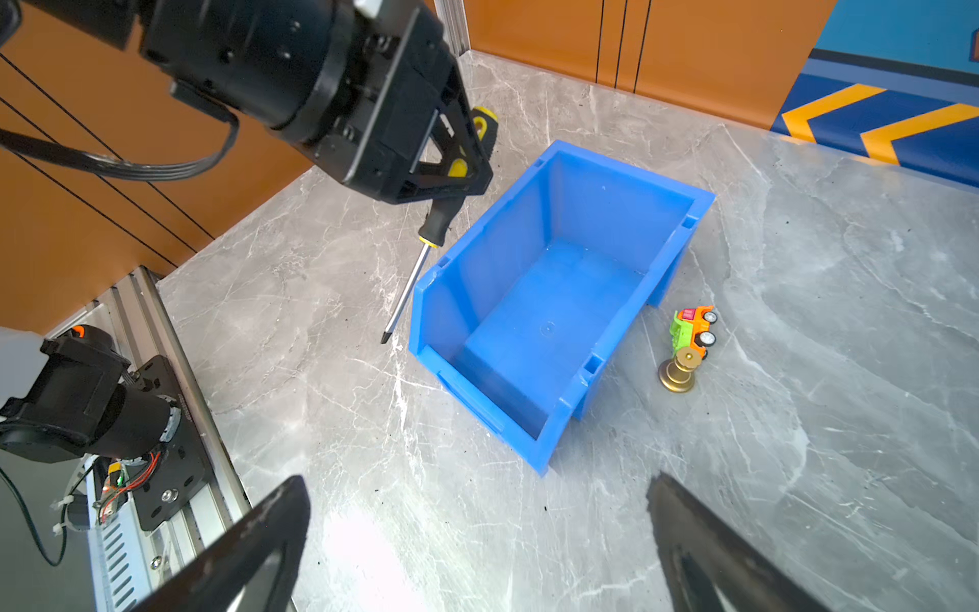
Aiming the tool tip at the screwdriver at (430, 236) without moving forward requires 2.9 centimeters to the left and 1.8 centimeters up.
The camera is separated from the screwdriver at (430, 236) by 22.6 centimeters.
